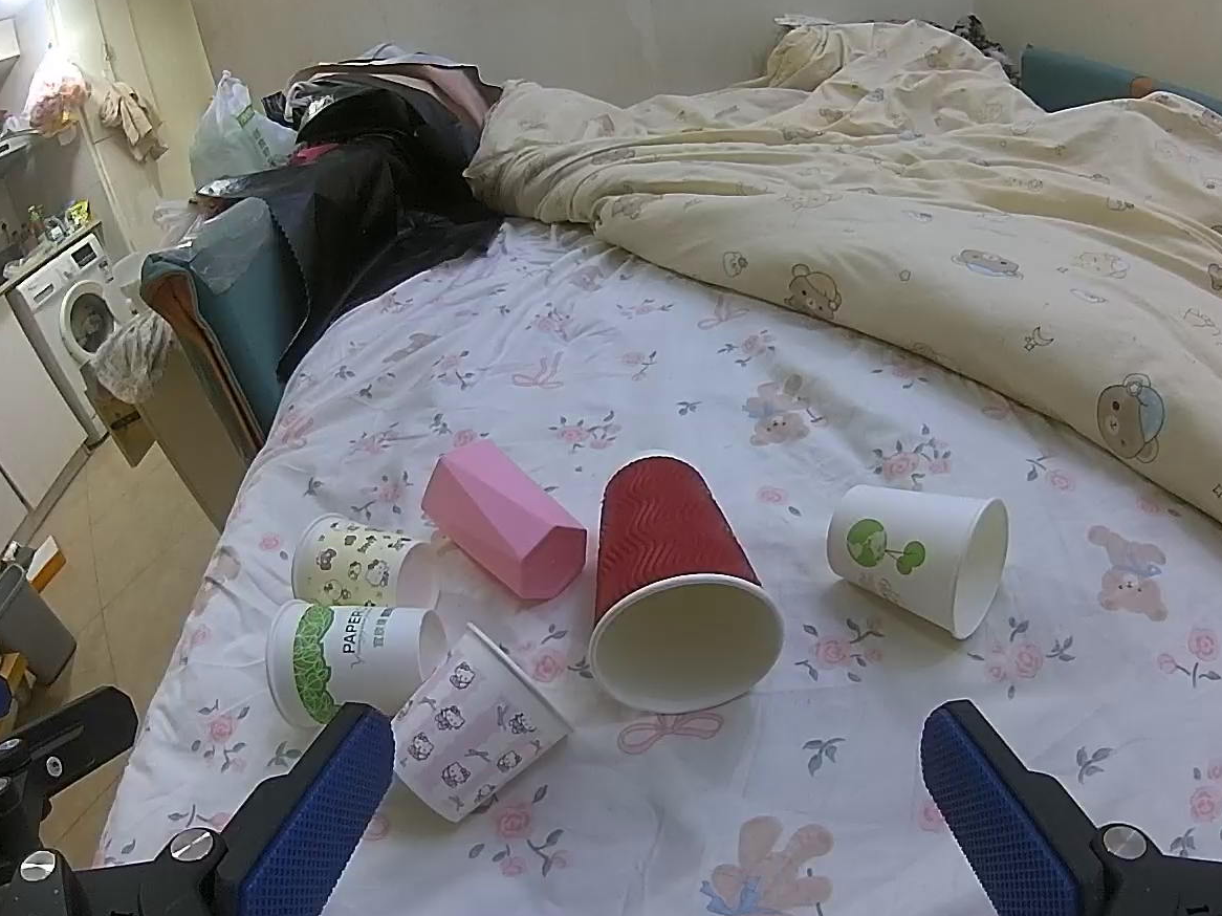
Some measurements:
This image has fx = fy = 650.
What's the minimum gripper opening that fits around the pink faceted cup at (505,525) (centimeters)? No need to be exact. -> My estimate is 6 cm.
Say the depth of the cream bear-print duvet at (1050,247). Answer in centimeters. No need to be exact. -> About 46 cm from the camera.
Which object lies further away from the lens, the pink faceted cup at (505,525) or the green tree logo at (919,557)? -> The pink faceted cup is farther.
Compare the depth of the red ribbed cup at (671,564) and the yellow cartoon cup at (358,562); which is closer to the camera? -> It looks like the red ribbed cup is nearer.
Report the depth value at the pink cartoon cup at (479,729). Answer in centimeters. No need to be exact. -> I'd say 25 cm.
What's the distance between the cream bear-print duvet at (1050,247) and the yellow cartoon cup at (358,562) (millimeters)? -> Close to 595 mm.
